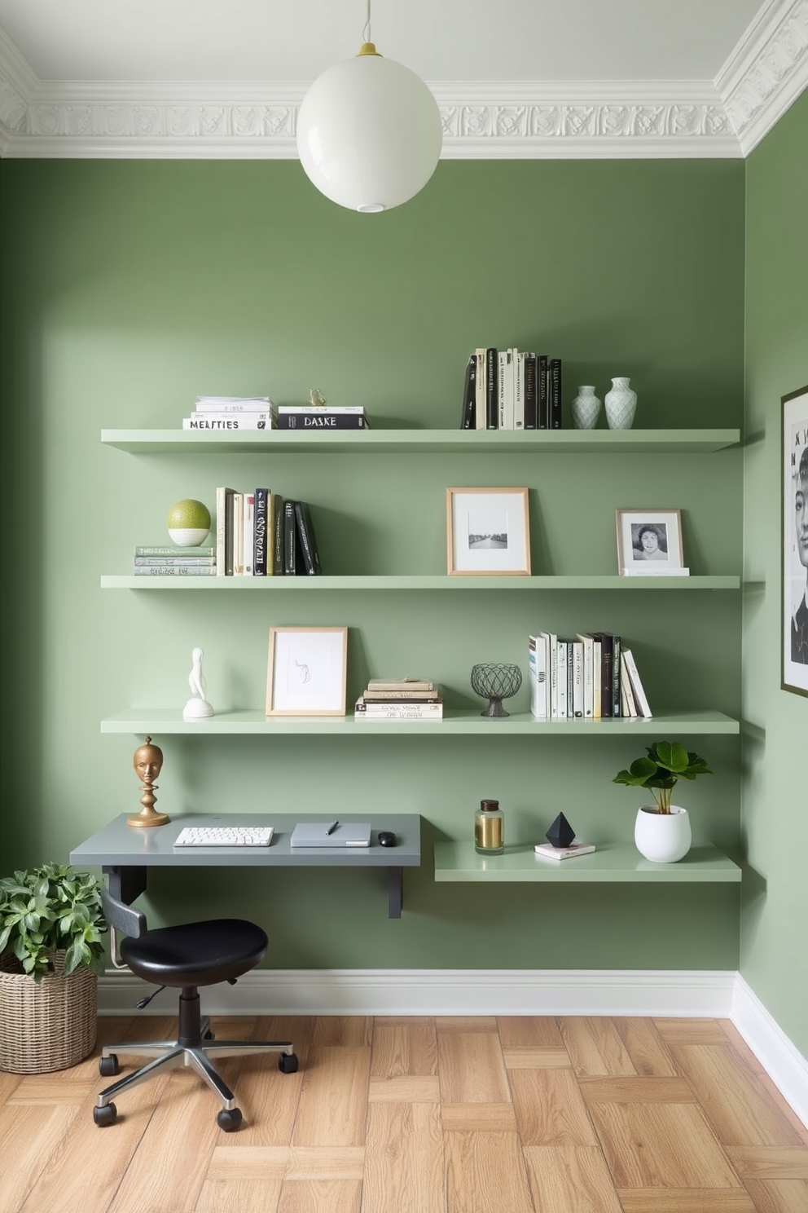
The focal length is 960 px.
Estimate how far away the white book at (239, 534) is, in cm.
289.1
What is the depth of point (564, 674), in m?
2.924
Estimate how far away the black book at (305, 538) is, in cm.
288.3
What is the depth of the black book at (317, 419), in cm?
286.3
